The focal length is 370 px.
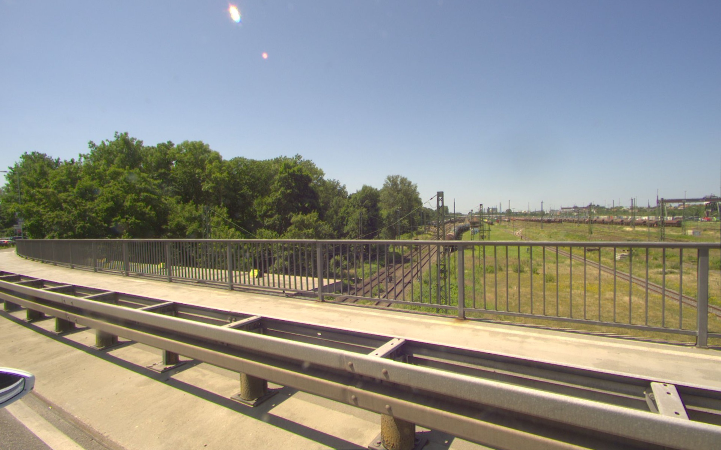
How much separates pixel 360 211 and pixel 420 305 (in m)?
31.9

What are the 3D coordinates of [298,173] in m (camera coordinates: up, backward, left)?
(10.62, -69.96, 11.78)

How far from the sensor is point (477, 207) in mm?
62879

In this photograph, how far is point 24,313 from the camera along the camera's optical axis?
6253 mm

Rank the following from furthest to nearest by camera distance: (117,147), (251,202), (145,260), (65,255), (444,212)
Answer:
(251,202), (117,147), (444,212), (65,255), (145,260)

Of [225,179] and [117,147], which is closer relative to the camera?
[117,147]

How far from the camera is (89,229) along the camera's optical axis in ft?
122

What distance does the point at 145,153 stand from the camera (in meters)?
59.5

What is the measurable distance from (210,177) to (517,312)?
52.7 m

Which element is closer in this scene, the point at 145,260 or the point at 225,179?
the point at 145,260

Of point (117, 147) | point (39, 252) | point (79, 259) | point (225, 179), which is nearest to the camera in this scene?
point (79, 259)

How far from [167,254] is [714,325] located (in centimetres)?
4127

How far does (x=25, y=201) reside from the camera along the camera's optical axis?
132 feet

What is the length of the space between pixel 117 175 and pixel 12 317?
48.7 meters

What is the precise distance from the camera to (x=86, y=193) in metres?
42.2

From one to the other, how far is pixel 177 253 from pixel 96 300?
4.14 m

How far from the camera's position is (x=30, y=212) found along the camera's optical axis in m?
37.9

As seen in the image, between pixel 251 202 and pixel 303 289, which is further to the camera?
pixel 251 202

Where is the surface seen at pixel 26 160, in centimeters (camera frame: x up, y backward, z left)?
(868, -4679, 4246)

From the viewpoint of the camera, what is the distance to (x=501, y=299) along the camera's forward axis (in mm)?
42722

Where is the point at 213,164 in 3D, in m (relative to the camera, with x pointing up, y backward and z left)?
(11.85, -66.82, 26.81)

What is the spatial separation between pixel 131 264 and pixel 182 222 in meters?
42.0

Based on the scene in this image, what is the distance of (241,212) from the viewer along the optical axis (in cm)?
7326
